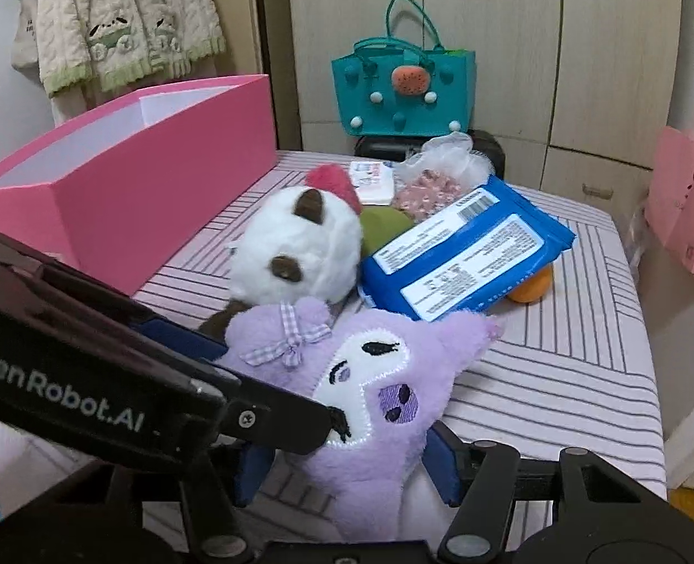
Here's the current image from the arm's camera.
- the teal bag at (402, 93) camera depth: 84.8 centimetres
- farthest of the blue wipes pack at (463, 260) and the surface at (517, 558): The blue wipes pack at (463, 260)
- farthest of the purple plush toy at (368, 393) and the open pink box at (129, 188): The open pink box
